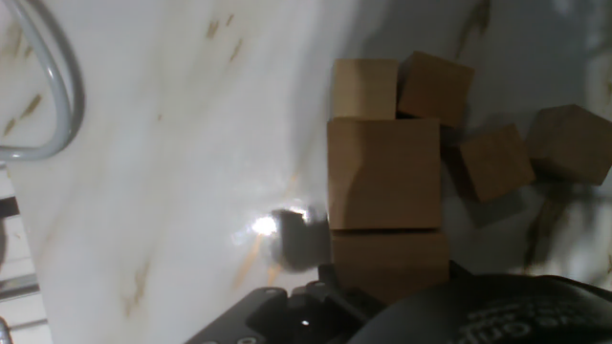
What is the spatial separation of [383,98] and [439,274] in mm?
85

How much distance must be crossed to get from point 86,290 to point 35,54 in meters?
0.128

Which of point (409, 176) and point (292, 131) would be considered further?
point (292, 131)

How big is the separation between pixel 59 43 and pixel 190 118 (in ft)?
0.267

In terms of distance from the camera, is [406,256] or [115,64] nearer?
[406,256]

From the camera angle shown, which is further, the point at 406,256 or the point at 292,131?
the point at 292,131

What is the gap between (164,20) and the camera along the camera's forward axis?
23.6 centimetres

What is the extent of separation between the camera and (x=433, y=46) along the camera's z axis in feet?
0.773

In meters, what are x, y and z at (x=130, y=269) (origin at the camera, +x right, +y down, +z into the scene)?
(-0.101, 0.054, 0.243)

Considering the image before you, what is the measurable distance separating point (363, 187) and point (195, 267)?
11.2 centimetres

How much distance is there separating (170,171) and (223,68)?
0.210 ft

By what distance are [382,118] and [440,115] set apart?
29 mm

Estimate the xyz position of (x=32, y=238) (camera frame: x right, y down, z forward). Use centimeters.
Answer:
(-15.6, 3.6, 24.2)

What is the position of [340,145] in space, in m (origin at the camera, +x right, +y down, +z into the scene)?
(0.013, -0.012, 0.190)

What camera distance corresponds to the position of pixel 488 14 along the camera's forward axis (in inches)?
9.23

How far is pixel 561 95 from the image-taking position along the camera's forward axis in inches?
9.30

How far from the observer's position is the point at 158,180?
0.240 m

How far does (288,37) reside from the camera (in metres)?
0.236

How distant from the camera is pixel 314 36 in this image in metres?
0.236

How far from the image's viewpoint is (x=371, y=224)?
19.0 cm

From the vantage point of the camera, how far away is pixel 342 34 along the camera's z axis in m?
0.236
